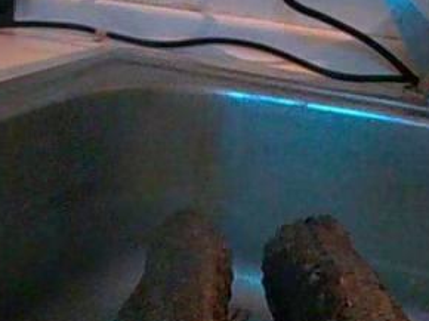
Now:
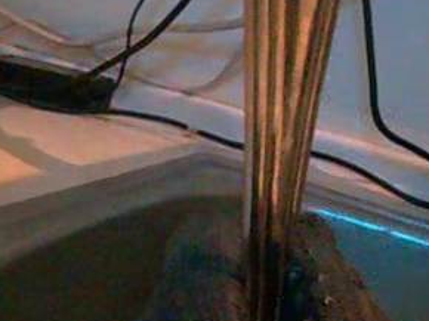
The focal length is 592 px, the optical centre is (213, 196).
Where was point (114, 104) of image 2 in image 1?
[16, 17]
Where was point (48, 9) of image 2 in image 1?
out of view
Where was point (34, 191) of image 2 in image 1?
out of view
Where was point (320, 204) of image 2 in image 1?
[233, 87]
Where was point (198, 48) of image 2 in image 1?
out of view
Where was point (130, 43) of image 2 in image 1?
out of view
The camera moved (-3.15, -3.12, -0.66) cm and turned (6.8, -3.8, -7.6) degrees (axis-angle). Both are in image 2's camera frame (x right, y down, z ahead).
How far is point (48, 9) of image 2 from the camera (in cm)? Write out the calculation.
Same point in image 1: out of view, so can't triangulate
Depth ~ 62.9 cm
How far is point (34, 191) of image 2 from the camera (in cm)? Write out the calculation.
Same point in image 1: out of view, so can't triangulate
Depth ~ 35.9 cm
